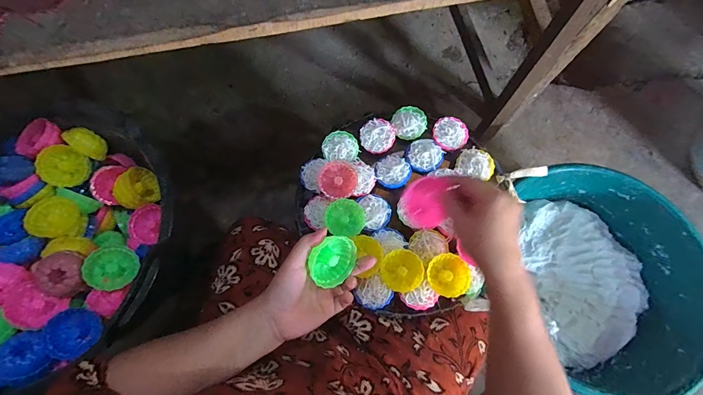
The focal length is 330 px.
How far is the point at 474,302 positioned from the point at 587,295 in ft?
1.243

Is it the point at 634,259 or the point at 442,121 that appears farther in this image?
the point at 634,259

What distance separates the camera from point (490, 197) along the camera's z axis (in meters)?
0.337

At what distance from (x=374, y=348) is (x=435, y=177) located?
300 mm

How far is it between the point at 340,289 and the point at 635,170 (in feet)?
2.967

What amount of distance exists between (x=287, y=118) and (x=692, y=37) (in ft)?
4.030

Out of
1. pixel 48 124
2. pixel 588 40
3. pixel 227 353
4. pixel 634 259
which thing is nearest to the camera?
pixel 227 353

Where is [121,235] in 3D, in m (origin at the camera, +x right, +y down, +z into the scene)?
(-0.371, 0.062, 0.533)

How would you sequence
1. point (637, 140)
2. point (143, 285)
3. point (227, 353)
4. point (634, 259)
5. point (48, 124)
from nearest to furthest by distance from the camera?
point (227, 353) → point (143, 285) → point (48, 124) → point (634, 259) → point (637, 140)

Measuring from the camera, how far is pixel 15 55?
0.423m

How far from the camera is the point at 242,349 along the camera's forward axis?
336mm

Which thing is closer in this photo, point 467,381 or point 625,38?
point 467,381

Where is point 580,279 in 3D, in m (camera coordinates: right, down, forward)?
(0.488, 0.174, 0.705)

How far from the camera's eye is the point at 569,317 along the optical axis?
2.259 feet

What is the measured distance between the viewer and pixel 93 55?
0.436 m

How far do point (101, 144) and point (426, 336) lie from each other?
0.593 m

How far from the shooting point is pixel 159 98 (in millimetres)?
894

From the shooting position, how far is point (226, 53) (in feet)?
2.985

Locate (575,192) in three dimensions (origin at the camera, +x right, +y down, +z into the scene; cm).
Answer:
(51.1, -1.1, 75.2)

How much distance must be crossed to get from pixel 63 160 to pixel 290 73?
617mm

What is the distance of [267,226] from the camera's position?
63.7 centimetres

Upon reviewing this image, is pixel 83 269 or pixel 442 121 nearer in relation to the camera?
pixel 83 269

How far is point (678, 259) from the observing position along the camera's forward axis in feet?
2.189
